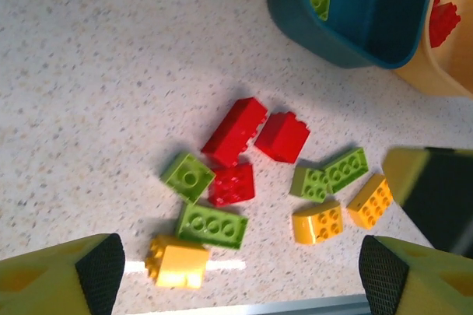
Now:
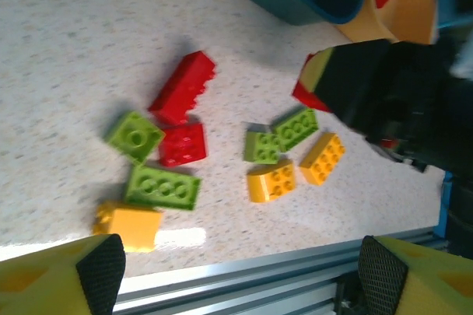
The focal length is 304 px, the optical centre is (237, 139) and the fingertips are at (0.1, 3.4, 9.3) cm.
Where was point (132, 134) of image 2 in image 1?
[186, 175]
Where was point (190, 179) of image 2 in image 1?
[238, 218]
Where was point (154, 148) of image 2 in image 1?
[205, 188]
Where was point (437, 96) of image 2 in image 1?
out of view
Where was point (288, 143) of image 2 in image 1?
[336, 185]
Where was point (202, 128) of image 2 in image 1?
[252, 169]
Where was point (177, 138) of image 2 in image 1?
[227, 178]
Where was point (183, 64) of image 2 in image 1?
[237, 109]
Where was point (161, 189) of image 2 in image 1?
[210, 227]
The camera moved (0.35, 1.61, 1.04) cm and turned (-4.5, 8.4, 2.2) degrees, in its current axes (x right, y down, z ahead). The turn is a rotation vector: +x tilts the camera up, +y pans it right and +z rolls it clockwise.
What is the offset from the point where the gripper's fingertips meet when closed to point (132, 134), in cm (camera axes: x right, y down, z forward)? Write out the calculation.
In image 1: (186, 175)
Lens distortion: small
With the camera's turn undone = (186, 175) rotated by (4.5, -8.4, -2.2) degrees = (140, 155)
Disparity in y = 155 - 134 = 21 px
Pixels from centre = 155 - 139 = 16 px
Depth = (focal length * move down - pixels from centre * move ahead) / disparity = (304 * 1.61 - 16 * 1.04) / 21 = (489.44 - 16.64) / 21 = 472.8 / 21 = 22.5 cm
Right of the camera = (x - centre x) * depth / focal length = (132 - 237) * 22.5 / 304 = -7.8 cm
Down from the camera = (y - centre y) * depth / focal length = (134 - 139) * 22.5 / 304 = -0.4 cm
Offset = (right, down, depth) - fingertips = (-7.8, -0.4, 22.5) - (0.1, 3.4, 9.3) = (-7.9, -3.8, 13.2) cm
Would the fingertips close on that exact spot? no
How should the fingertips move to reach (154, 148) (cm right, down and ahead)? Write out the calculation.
In image 1: (205, 188)
Lens distortion: small
With the camera's turn undone = (205, 188) rotated by (4.5, -8.4, -2.2) degrees = (161, 167)
Disparity in y = 167 - 148 = 19 px
Pixels from centre = 167 - 139 = 28 px
Depth = (focal length * move down - pixels from centre * move ahead) / disparity = (304 * 1.61 - 28 * 1.04) / 19 = (489.44 - 29.12) / 19 = 460.32 / 19 = 24.2 cm
Right of the camera = (x - centre x) * depth / focal length = (154 - 237) * 24.2 / 304 = -6.6 cm
Down from the camera = (y - centre y) * depth / focal length = (148 - 139) * 24.2 / 304 = 0.7 cm
Offset = (right, down, depth) - fingertips = (-6.6, 0.7, 24.2) - (0.1, 3.4, 9.3) = (-6.7, -2.7, 14.9) cm
Would the fingertips close on that exact spot? no
